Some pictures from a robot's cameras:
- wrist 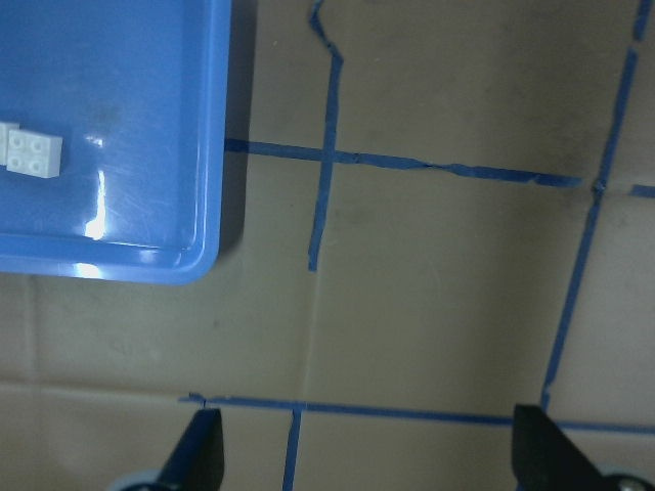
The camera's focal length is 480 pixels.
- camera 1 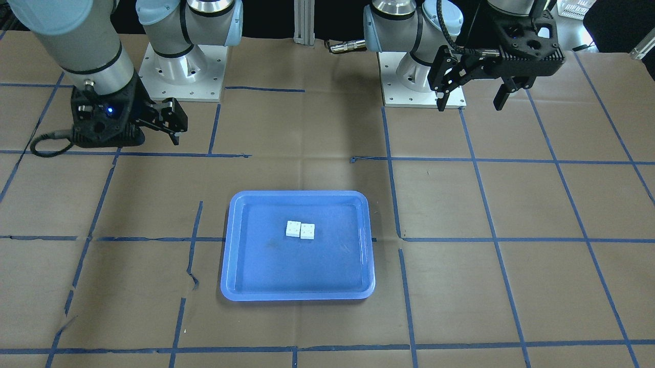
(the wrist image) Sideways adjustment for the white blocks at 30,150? left 24.6 cm
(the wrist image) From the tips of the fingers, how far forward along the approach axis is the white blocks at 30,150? approx. 22.3 cm
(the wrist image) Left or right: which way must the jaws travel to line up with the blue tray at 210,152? left
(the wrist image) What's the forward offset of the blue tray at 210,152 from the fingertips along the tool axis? approx. 21.8 cm
